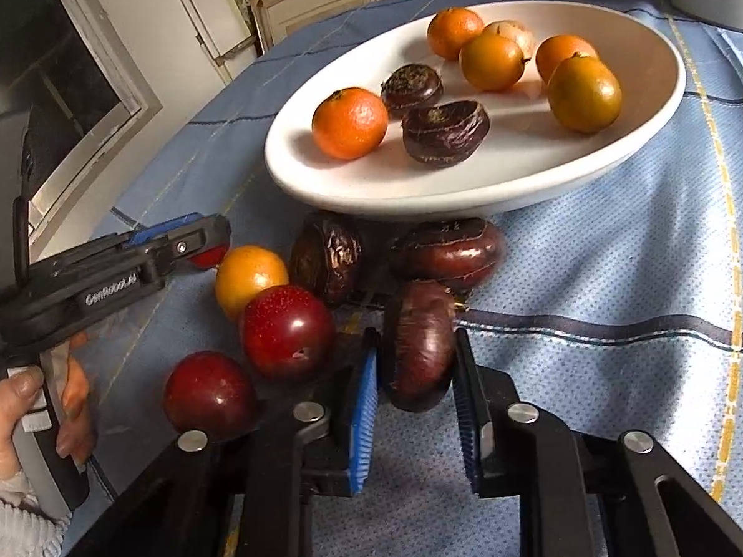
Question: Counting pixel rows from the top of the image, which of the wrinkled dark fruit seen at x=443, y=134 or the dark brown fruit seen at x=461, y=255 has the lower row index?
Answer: the wrinkled dark fruit

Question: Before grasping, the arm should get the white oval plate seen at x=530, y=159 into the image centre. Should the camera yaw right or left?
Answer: right

